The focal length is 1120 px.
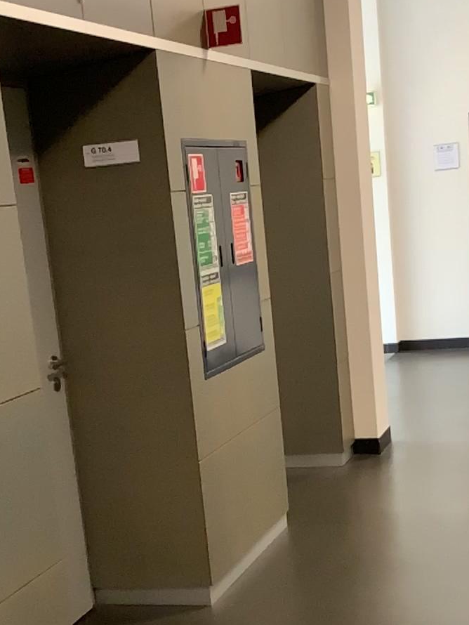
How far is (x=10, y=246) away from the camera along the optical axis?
3.08 metres

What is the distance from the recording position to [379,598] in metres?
4.17

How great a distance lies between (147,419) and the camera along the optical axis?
4220 millimetres

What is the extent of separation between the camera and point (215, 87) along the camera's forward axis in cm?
469

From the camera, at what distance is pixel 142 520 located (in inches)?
169

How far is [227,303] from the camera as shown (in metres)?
4.74

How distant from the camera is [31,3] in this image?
3214 mm

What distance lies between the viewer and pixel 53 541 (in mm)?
3206

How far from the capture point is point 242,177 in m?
4.99
